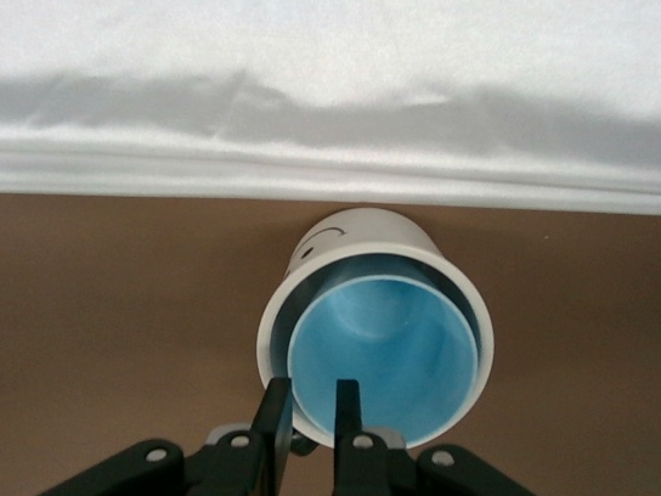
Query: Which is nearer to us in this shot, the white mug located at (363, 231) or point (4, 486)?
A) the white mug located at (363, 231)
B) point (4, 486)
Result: A) the white mug located at (363, 231)
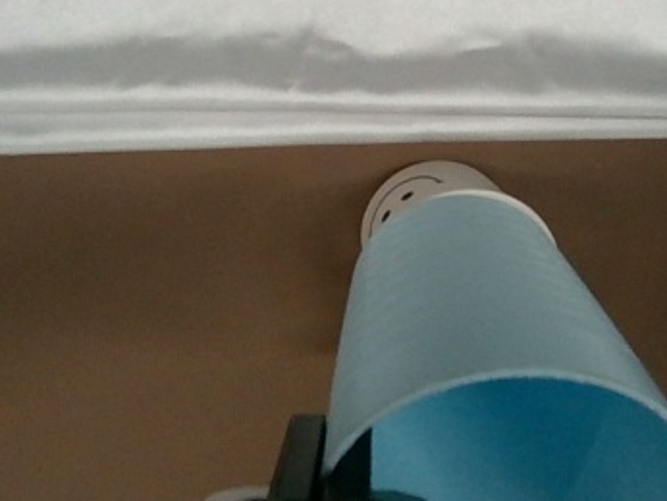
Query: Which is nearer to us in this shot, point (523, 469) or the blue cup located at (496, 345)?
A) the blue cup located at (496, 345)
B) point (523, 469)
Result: A) the blue cup located at (496, 345)
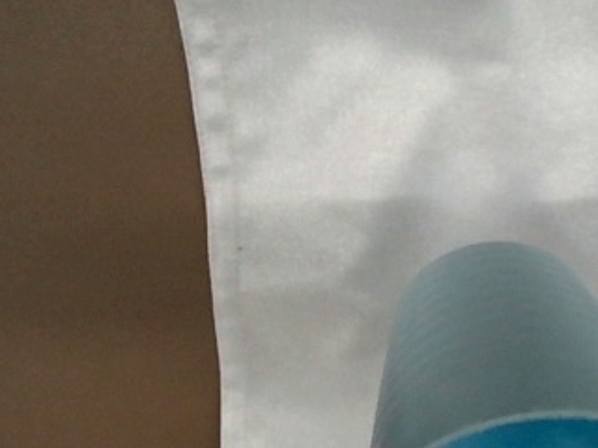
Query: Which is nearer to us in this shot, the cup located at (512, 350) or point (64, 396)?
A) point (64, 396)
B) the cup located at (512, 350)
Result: B) the cup located at (512, 350)
